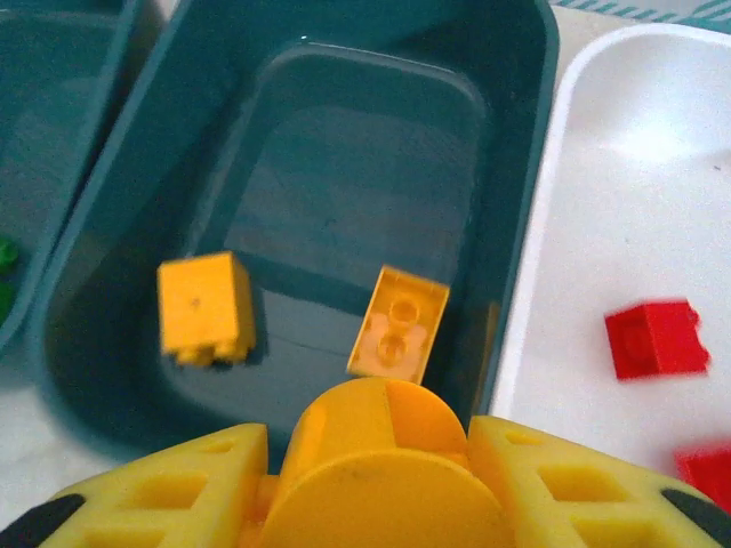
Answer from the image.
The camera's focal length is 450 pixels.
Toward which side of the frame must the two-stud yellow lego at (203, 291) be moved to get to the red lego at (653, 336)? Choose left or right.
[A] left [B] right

B

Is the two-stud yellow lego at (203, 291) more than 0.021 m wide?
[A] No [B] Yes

B

